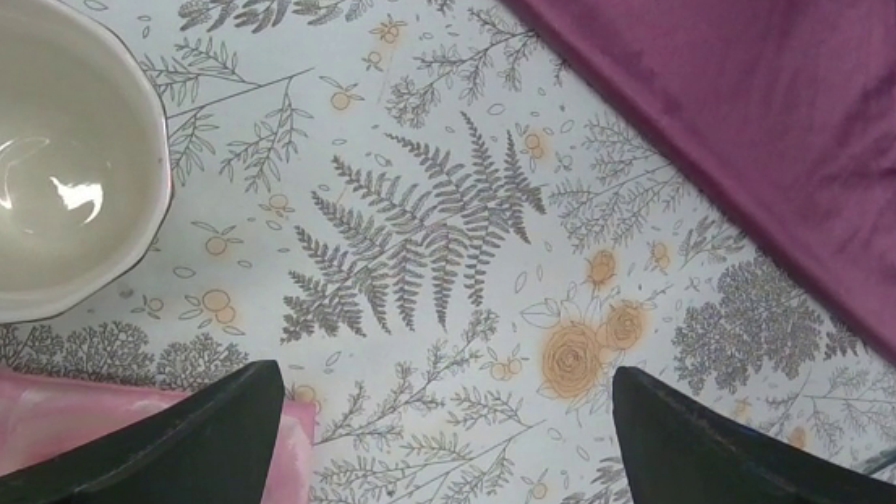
| camera depth of the pink placemat near (x=12, y=422) | 23.7 cm |
| the pink placemat near (x=12, y=422) horizontal side vs hand | left |
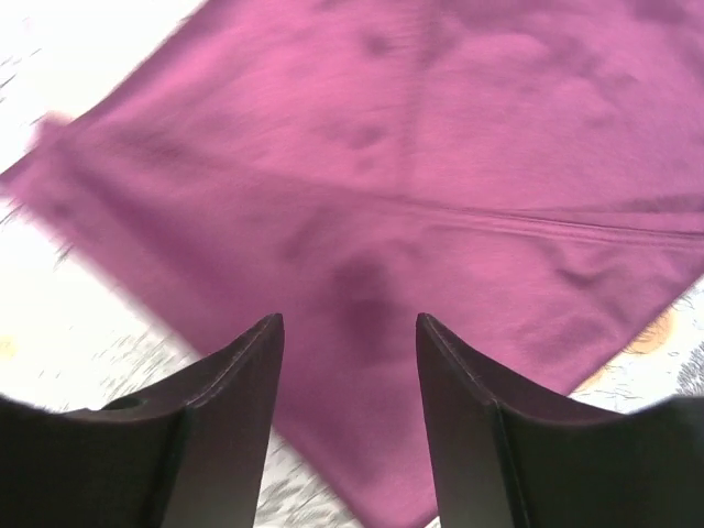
| camera depth of the purple napkin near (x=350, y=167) | 18.5 cm |
